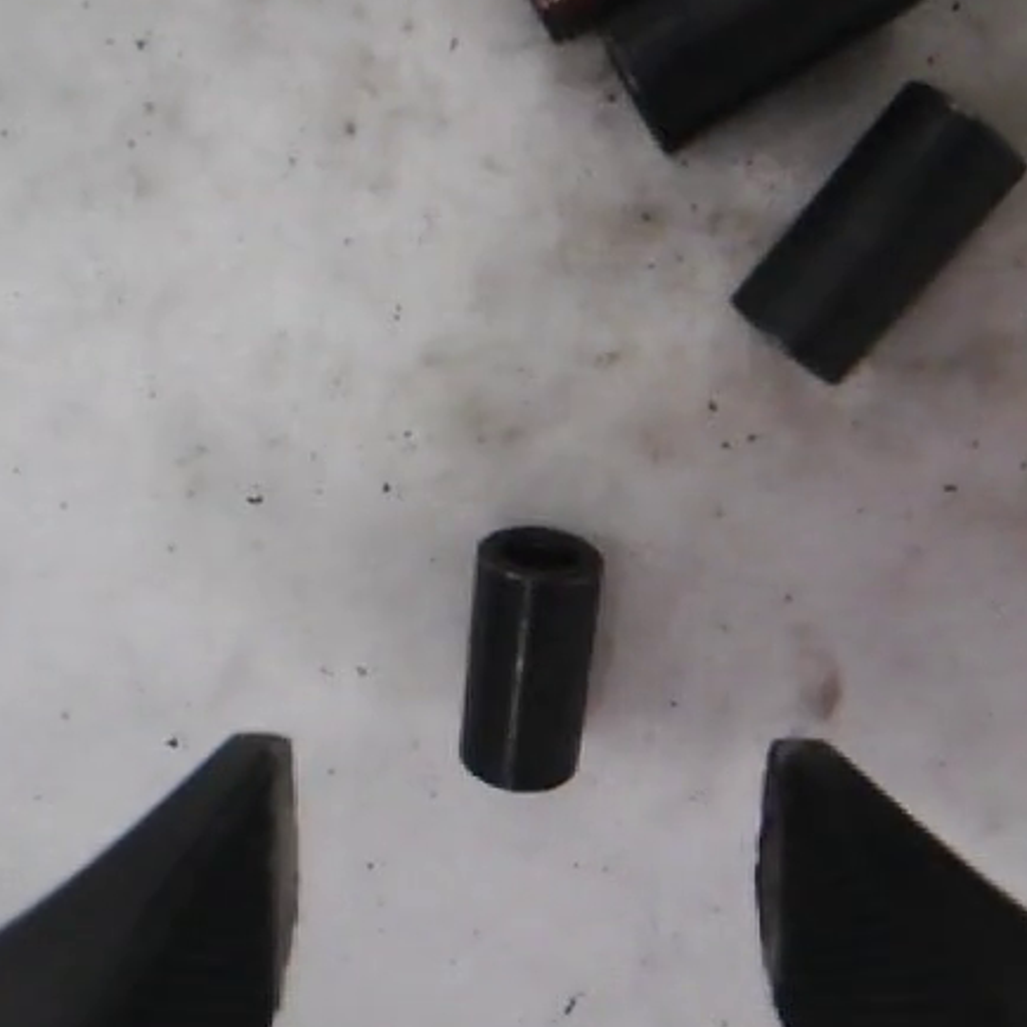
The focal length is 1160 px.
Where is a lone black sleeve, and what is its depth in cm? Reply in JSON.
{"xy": [533, 656], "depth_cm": 15.8}
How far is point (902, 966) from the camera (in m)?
0.081
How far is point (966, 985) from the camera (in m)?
0.073
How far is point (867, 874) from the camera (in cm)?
8.8
